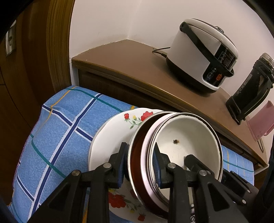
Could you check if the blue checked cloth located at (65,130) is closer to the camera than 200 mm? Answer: Yes
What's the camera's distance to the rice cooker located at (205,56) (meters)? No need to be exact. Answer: The estimated depth of the rice cooker located at (205,56) from the camera is 0.17 m.
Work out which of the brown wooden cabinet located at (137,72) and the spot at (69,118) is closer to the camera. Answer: Comparing the brown wooden cabinet located at (137,72) with the spot at (69,118), the nearer to the camera is the spot at (69,118).
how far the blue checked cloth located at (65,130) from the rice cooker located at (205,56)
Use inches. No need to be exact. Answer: The actual distance between the blue checked cloth located at (65,130) and the rice cooker located at (205,56) is close to 13 in.
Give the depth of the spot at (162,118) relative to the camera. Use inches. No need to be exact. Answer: In camera coordinates, the spot at (162,118) has a depth of 4 in.
